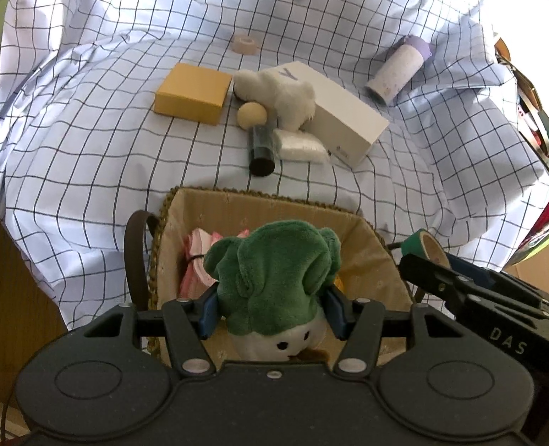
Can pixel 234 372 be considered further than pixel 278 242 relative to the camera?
No

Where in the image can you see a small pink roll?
(245, 44)

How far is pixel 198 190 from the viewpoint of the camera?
24.7 centimetres

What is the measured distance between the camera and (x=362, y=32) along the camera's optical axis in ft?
1.407

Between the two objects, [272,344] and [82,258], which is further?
[82,258]

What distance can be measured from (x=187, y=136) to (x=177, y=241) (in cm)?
14.2

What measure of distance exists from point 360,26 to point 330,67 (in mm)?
120

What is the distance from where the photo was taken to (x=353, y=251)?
12.21 inches

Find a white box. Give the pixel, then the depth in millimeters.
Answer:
(344,115), 317 millimeters

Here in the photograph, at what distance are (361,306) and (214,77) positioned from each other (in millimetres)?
335

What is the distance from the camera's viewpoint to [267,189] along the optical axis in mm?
287

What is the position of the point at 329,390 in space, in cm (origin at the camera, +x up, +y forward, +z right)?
(-3.8, 5.1, 1.3)

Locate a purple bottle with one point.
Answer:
(397, 75)

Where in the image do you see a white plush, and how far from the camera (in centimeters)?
(276, 91), 28.1 centimeters

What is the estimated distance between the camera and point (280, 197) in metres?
0.282

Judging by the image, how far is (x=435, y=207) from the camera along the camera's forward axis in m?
0.365

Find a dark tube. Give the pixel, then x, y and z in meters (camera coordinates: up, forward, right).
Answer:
(261, 151), at (0.074, 0.266, -0.014)

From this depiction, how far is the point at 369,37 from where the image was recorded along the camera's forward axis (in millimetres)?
436

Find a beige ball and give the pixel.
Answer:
[252, 115]

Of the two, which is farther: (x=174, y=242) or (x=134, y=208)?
(x=134, y=208)

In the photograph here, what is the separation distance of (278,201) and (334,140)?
0.127 m

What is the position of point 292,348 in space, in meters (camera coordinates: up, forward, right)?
(-0.056, 0.109, 0.008)

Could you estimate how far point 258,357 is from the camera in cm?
11.0
